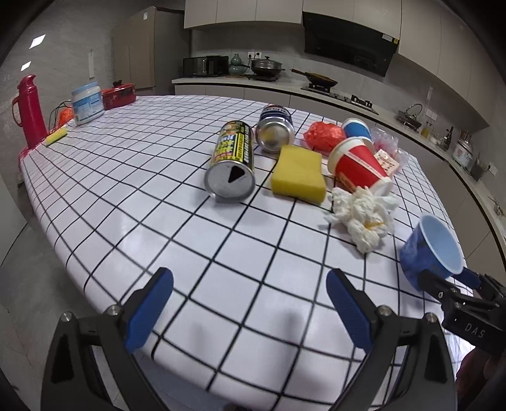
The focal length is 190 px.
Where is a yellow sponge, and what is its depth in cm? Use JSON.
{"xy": [299, 173], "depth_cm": 22.0}
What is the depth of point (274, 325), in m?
0.123
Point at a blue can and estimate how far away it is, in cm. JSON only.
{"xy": [275, 129], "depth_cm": 26.3}
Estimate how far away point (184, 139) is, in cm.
32.4
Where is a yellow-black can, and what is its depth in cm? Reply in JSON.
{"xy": [232, 161], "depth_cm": 17.8}
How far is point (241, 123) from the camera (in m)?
0.259
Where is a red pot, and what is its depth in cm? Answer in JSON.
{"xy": [118, 95], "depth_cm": 54.7}
